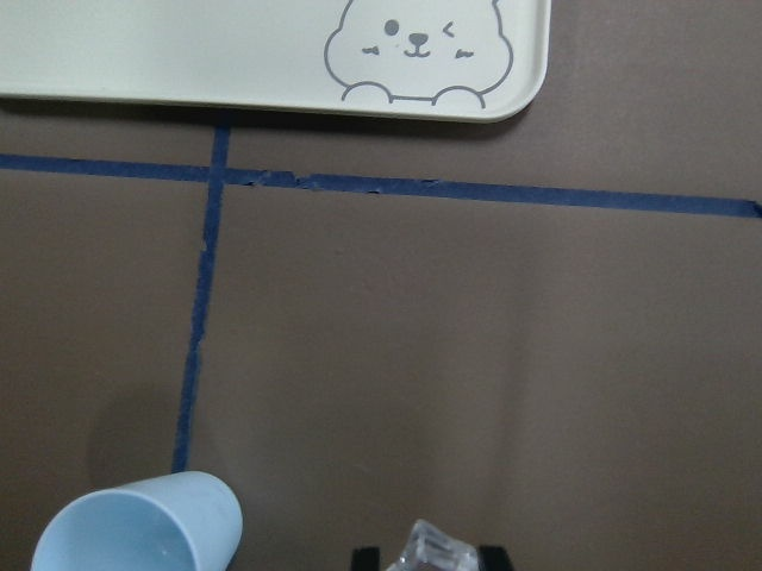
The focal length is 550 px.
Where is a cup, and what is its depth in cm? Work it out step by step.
Pixel: (137, 524)
Endpoints: (50, 521), (242, 521)
Apparent size = 242 − 50 = 192 px
Real size ≈ 9.5 cm
Distance from the camera = focal length × real size ÷ apparent size = 550 × 9.5 ÷ 192 = 27.2 cm
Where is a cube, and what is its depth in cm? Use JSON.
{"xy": [431, 548], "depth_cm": 20.6}
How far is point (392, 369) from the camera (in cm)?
31.5
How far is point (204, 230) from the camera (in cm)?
33.5
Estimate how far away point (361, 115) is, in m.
0.33
